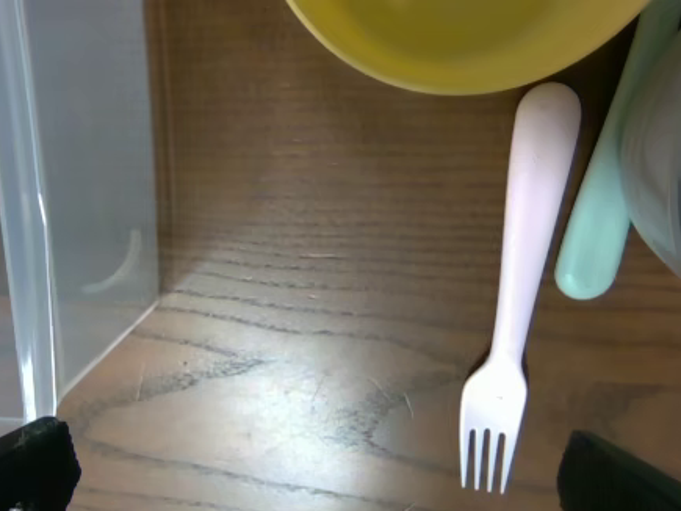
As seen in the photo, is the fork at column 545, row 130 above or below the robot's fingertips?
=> above
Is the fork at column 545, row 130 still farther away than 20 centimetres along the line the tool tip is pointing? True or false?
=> false
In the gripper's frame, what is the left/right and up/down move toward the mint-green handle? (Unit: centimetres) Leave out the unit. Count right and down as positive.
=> +10.2, -0.4
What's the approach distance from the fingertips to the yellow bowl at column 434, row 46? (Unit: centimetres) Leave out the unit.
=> 12.4
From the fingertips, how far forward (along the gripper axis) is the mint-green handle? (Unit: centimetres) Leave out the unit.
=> 10.1
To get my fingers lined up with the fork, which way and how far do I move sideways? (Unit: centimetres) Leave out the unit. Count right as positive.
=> +8.1
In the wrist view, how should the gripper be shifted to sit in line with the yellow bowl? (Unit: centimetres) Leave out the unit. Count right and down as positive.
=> +4.3, -7.2
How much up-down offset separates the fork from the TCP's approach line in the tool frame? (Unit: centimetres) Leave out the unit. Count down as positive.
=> -4.5
